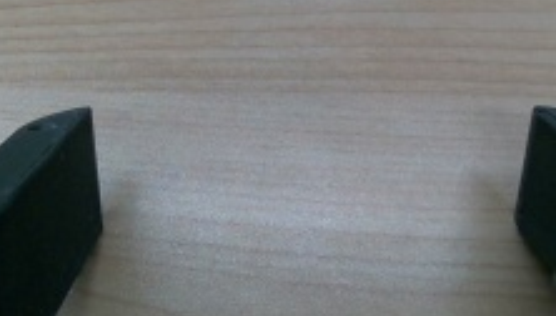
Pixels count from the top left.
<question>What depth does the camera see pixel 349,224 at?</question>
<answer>104 mm</answer>
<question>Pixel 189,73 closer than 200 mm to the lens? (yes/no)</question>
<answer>Yes</answer>
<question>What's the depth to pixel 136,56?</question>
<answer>118 mm</answer>
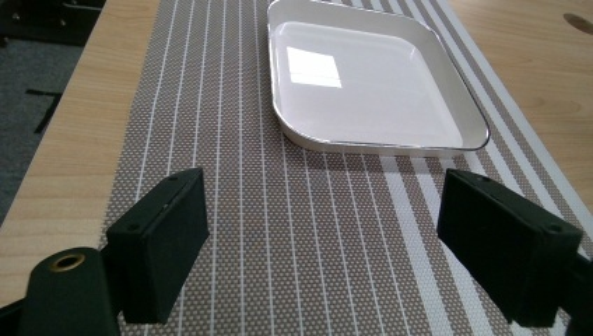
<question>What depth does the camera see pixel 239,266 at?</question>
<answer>142 mm</answer>
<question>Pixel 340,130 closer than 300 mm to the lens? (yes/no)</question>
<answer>Yes</answer>
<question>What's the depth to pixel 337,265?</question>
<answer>152 mm</answer>
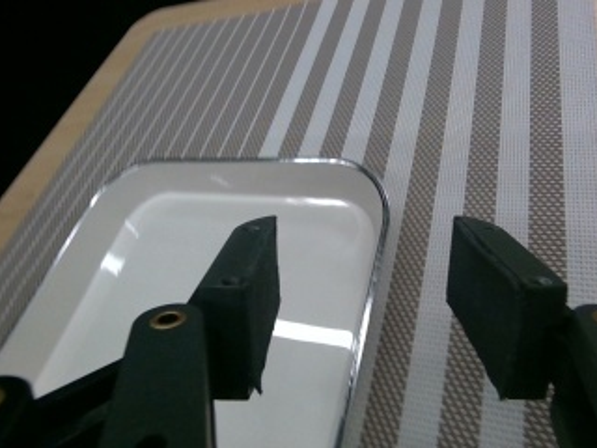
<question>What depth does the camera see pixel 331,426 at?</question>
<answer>127 mm</answer>
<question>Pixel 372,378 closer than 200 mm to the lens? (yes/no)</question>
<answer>Yes</answer>
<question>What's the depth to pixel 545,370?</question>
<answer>70 mm</answer>
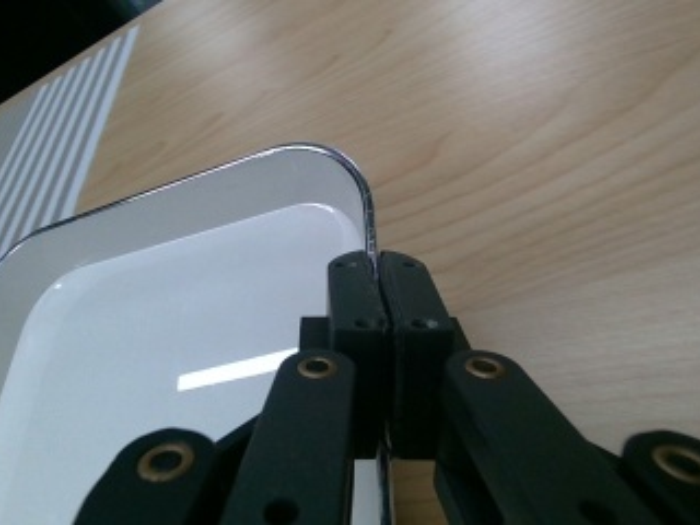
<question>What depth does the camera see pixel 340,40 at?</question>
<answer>283 mm</answer>
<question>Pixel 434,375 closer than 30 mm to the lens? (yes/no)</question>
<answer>No</answer>
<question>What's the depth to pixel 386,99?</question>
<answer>236 mm</answer>
